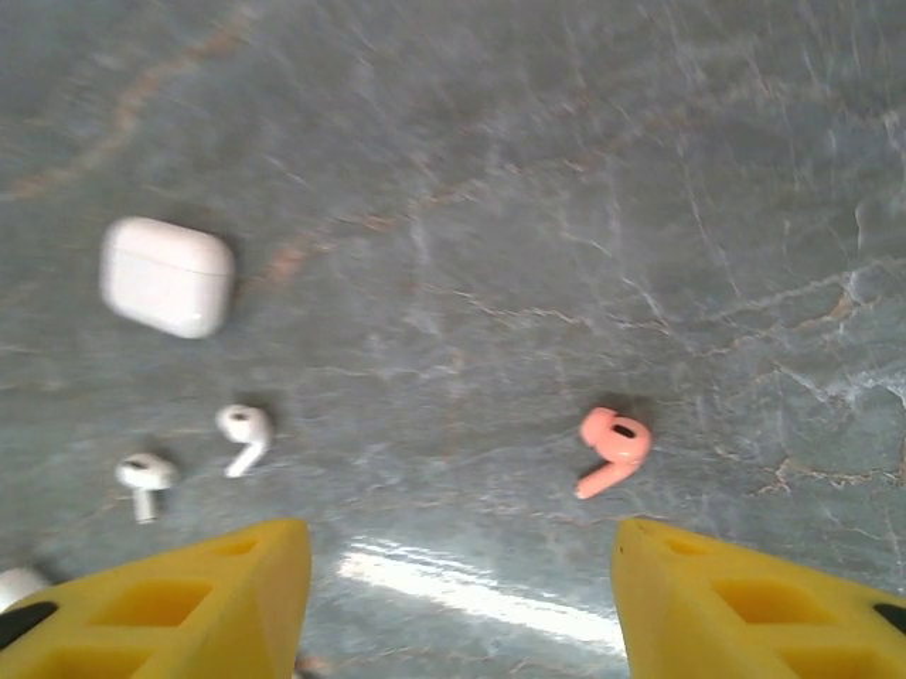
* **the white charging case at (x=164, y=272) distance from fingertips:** 18.7 cm
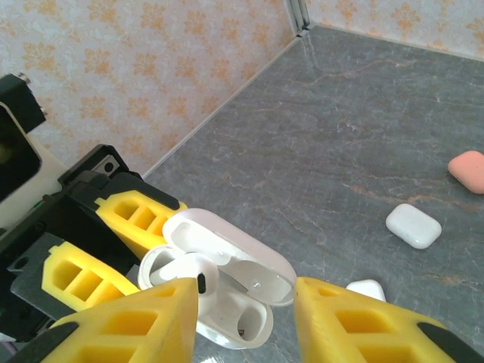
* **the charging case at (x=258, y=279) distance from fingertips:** 3.1 cm
